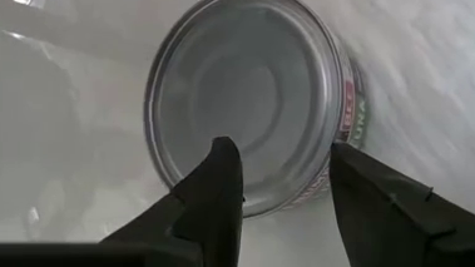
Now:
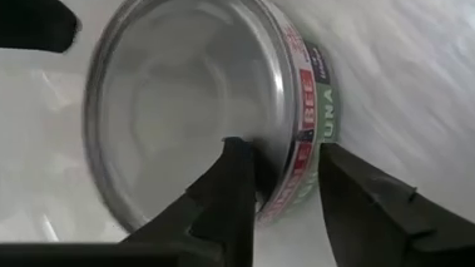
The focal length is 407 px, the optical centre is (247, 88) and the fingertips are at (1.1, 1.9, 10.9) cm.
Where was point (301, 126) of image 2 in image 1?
[341, 127]
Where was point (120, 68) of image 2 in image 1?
[185, 60]
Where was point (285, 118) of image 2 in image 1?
[329, 119]
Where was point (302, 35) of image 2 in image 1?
[347, 53]
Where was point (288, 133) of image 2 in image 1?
[331, 132]
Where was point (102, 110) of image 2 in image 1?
[162, 93]
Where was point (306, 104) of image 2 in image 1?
[347, 110]
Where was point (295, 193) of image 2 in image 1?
[324, 182]
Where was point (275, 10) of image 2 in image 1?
[331, 31]
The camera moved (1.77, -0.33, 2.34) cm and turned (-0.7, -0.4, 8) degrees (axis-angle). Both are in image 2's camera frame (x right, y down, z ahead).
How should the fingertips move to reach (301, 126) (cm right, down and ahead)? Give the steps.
Match in image 1: (341, 127)
Lens distortion: small
With the camera's turn undone = (341, 127) rotated by (0.7, 0.4, -8) degrees = (348, 108)
Parallax in x = 348 − 301 = 47 px
Pixels from centre = 348 − 247 = 101 px
Depth = (focal length × move right − pixels from centre × move ahead) ÷ parallax = (407 × 1.77 − 101 × 2.34) ÷ 47 = (720.39 − 236.34) ÷ 47 = 484.05 ÷ 47 = 10.3 cm
Right of the camera = (x − centre x) × depth ÷ focal length = (301 − 247) × 10.3 ÷ 407 = 1.4 cm
Down from the camera = (y − centre y) × depth ÷ focal length = (126 − 88) × 10.3 ÷ 407 = 1.0 cm
From the fingertips = (right, down, depth) − fingertips = (1.4, 1.0, 10.3) − (1.1, 1.9, 10.9) = (0.3, -0.9, -0.6) cm
Is that point where the fingertips would close? maybe
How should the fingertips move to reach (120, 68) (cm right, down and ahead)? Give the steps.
Match in image 1: (185, 60)
Lens distortion: small
With the camera's turn undone = (185, 60) rotated by (0.7, 0.4, -8) degrees = (184, 64)
Parallax in x = 184 − 120 = 64 px
Pixels from centre = 184 − 247 = -63 px
Depth = (focal length × move right − pixels from centre × move ahead) ÷ parallax = (407 × 1.77 − (-63) × 2.34) ÷ 64 = (720.39 − (-147.42)) ÷ 64 = 867.81 ÷ 64 = 13.6 cm
Right of the camera = (x − centre x) × depth ÷ focal length = (120 − 247) × 13.6 ÷ 407 = -4.2 cm
Down from the camera = (y − centre y) × depth ÷ focal length = (68 − 88) × 13.6 ÷ 407 = -0.7 cm
From the fingertips = (right, down, depth) − fingertips = (-4.2, -0.7, 13.6) − (1.1, 1.9, 10.9) = (-5.3, -2.6, 2.7) cm
Is that point where the fingertips would close? no
